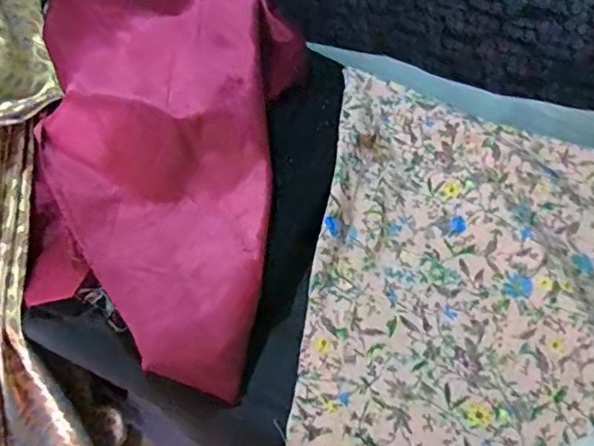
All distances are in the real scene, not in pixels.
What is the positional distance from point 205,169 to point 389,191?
22.5cm

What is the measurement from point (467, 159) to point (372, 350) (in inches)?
10.76

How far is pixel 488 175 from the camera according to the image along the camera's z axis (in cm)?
61.9

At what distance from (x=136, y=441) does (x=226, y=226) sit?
3.180ft

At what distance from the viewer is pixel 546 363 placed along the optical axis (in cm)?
48.4

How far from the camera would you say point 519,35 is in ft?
2.493

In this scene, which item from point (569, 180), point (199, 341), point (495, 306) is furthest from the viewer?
point (569, 180)

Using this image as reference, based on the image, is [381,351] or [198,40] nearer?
[381,351]

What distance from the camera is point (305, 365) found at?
50.5cm

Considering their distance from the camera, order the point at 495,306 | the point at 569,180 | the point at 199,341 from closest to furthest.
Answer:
the point at 199,341 → the point at 495,306 → the point at 569,180

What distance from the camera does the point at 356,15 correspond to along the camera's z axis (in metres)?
0.861

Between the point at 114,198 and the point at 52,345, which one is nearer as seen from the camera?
the point at 114,198

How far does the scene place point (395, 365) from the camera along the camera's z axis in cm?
50.1

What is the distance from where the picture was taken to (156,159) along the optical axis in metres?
0.515

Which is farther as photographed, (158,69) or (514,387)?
(158,69)

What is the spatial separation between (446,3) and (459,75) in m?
0.113

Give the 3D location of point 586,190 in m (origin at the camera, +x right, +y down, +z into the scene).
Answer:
(0.349, -0.040, 0.638)

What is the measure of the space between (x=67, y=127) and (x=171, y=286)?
0.182 m

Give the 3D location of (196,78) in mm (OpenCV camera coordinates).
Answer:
(-108, -155, 555)

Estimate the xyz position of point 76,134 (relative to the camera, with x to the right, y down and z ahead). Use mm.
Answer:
(-211, -84, 494)

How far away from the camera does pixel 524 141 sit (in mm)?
680

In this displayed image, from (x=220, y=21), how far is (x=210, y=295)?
0.338m

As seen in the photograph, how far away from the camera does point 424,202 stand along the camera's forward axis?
0.633 metres
